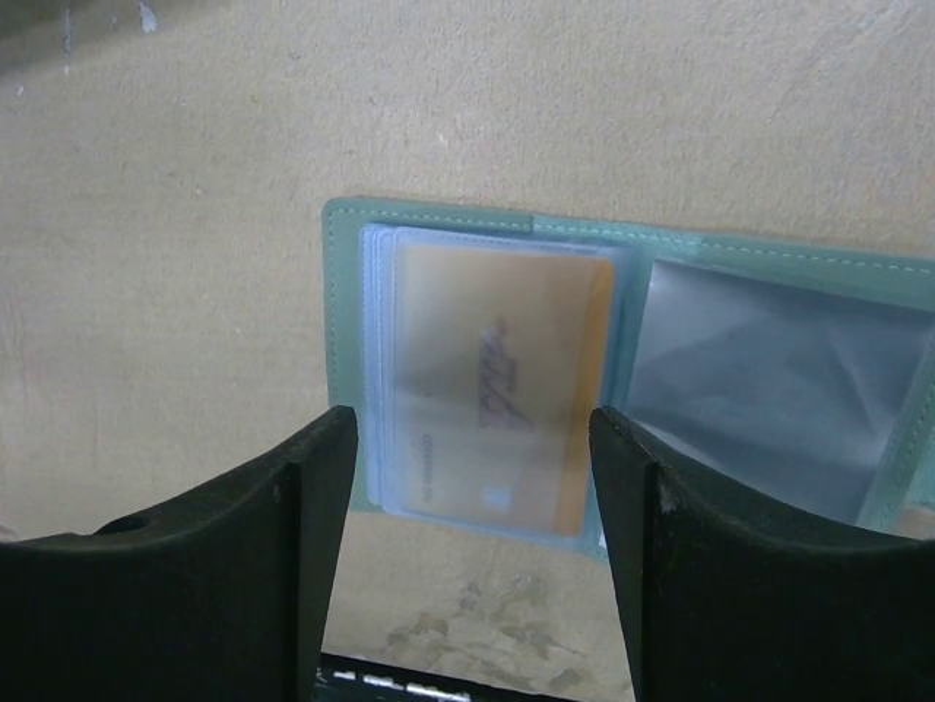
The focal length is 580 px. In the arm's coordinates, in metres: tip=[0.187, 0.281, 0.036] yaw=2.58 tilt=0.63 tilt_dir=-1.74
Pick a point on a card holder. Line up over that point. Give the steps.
Card holder: pixel (777, 361)
Going straight down, the gripper lands at: (496, 385)
Error right in the picture ≈ 0.077 m
Error up in the picture ≈ 0.013 m
Picture right, in the arm's axes = (cos(yaw), sin(yaw)) = (cos(2.58), sin(2.58)) = (-0.846, 0.533)
Picture up, in the arm's axes = (-sin(yaw), cos(yaw)) = (-0.533, -0.846)
Move = error right * picture right + error up * picture up = 0.077 * (-0.846, 0.533) + 0.013 * (-0.533, -0.846) = (-0.072, 0.030) m
Goal = tip + move = (0.187, 0.281) + (-0.072, 0.030) = (0.115, 0.311) m
Distance to move = sqrt((-0.072)^2 + 0.030^2) = 0.078 m
Lined up before moving (within 0.02 m)? 0.078 >= 0.02, so no
